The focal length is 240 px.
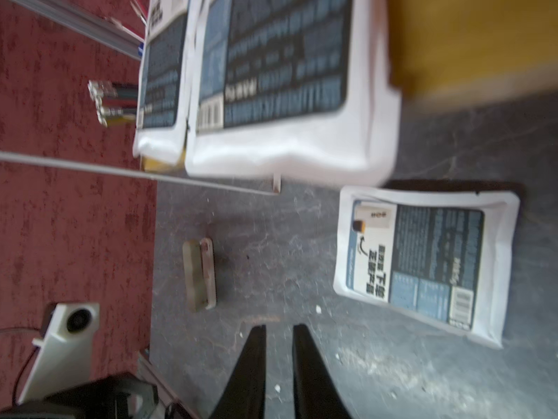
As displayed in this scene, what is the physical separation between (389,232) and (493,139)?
0.305ft

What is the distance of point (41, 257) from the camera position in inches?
18.60

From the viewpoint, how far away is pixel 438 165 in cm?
18.9

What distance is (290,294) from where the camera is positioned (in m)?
0.28

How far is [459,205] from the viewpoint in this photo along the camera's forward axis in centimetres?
16.9

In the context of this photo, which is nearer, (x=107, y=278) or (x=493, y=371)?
(x=493, y=371)

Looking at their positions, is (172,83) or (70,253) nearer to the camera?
(172,83)

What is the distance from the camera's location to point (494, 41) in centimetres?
4.6

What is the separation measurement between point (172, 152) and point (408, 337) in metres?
0.22

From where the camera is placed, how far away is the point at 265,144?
74 millimetres

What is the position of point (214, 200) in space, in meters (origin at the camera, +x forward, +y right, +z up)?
(0.405, -0.112, 0.015)

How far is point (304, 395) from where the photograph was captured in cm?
6.2

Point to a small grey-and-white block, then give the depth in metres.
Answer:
(198, 276), 0.374 metres

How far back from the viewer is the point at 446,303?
0.564 feet

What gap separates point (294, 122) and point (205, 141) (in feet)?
0.16

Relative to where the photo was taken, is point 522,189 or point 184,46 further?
point 522,189

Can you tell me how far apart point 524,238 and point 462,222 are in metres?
0.04

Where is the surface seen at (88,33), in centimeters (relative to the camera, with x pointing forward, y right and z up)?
(52.7, -43.9, 37.9)
